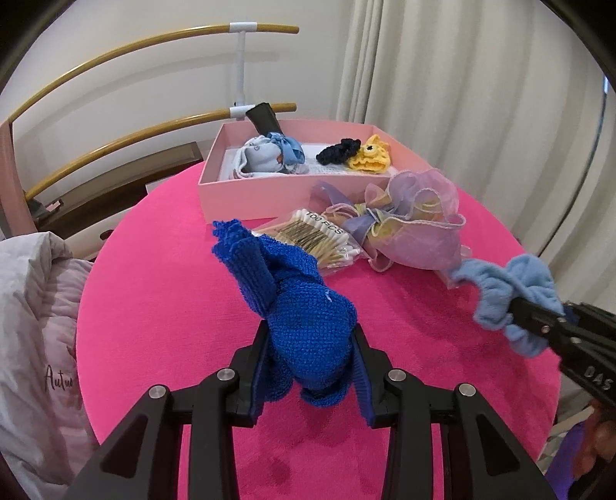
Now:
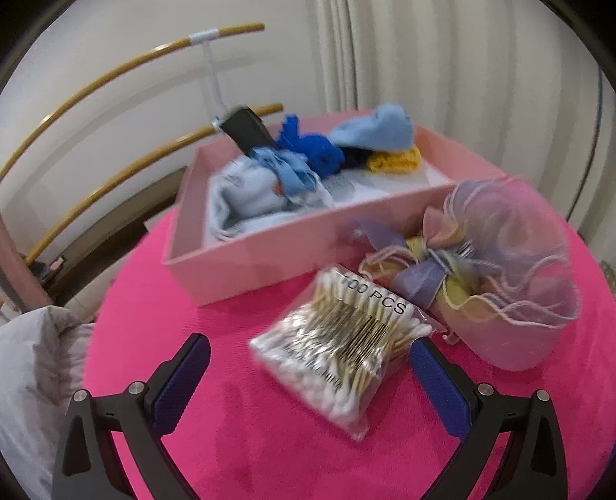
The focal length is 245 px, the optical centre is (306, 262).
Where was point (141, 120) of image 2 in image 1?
[164, 90]
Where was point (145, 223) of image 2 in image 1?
[146, 185]
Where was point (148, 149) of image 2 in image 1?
[165, 118]
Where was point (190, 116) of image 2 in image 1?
[210, 96]
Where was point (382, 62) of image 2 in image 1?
[396, 83]
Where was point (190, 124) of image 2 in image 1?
[208, 103]
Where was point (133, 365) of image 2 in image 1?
[167, 258]
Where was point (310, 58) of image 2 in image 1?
[331, 65]
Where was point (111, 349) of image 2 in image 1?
[148, 249]
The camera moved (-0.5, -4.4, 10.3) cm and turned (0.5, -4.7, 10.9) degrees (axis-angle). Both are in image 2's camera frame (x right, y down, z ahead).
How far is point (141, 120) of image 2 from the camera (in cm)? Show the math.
In image 1: (164, 90)
Lens distortion: too large to triangulate
Depth ~ 87.2 cm
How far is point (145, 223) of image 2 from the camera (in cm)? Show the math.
In image 1: (146, 185)
Lens distortion: too large to triangulate
Depth ~ 95.1 cm
